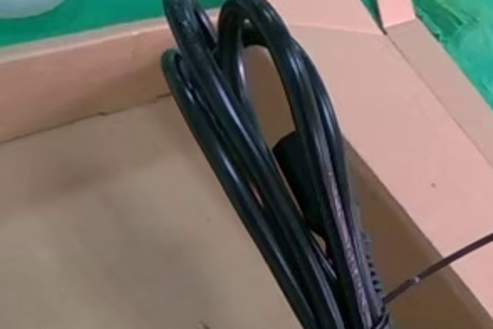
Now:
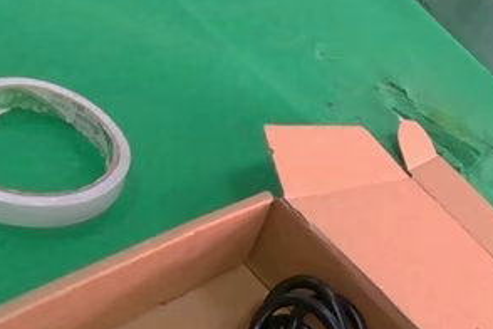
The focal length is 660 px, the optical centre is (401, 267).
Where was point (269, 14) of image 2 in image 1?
out of view
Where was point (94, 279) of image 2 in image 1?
[23, 58]
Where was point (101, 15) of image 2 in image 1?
out of view
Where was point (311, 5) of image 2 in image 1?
out of view
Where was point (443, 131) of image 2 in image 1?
out of view
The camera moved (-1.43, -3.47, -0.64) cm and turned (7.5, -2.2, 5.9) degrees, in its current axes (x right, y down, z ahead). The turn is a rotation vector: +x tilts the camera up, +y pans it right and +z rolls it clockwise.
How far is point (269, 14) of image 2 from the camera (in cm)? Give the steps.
In image 1: out of view, so can't triangulate
Estimated depth ≈ 54.5 cm
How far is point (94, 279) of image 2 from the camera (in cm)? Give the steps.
In image 1: (23, 58)
Lens distortion: too large to triangulate
Estimated depth ≈ 25.5 cm
